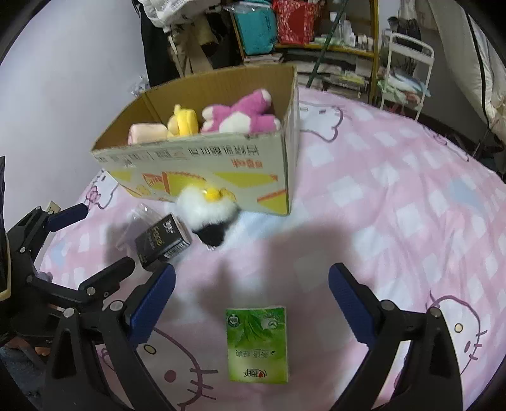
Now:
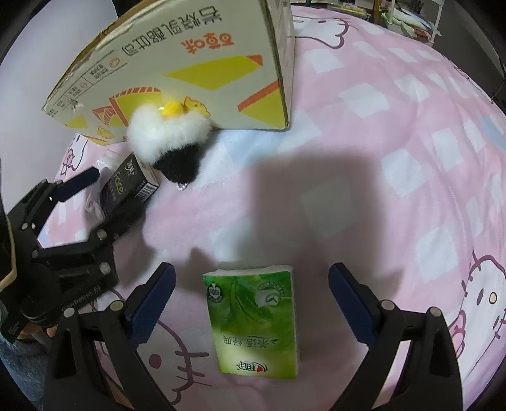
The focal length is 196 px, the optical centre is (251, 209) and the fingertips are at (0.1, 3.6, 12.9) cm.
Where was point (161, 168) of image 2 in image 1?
[199, 233]
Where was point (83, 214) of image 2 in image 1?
[110, 250]
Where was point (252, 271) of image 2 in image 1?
[259, 308]
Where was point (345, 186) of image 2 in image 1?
[324, 254]
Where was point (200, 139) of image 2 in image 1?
[229, 218]
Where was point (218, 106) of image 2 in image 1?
[243, 197]
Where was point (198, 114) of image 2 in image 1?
[229, 200]
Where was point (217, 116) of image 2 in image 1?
[241, 202]
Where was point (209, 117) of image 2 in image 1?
[236, 202]
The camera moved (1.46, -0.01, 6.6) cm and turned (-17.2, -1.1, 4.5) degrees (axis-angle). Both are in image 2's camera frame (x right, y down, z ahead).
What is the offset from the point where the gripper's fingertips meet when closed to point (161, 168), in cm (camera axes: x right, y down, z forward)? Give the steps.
Same point in image 1: (199, 233)
Lens distortion: too large to triangulate
Depth by eye ≈ 12.3 cm
Right of the camera ≈ -6.3 cm
Down from the camera ≈ -2.9 cm
Offset = (right, down, depth) − fingertips = (-6.3, -2.9, 12.3) − (0.1, 3.6, 12.9) = (-6.4, -6.5, -0.6) cm
Is that point where the fingertips would close? no
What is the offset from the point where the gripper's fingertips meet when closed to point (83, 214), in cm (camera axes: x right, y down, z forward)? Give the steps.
Same point in image 1: (110, 250)
Lens distortion: too large to triangulate
Depth by eye ≈ 18.3 cm
Right of the camera ≈ -21.7 cm
Down from the camera ≈ 0.5 cm
Offset = (right, down, depth) − fingertips = (-21.7, 0.5, 18.3) − (0.1, 3.6, 12.9) = (-21.8, -3.1, 5.4) cm
Is that point where the fingertips would close? no
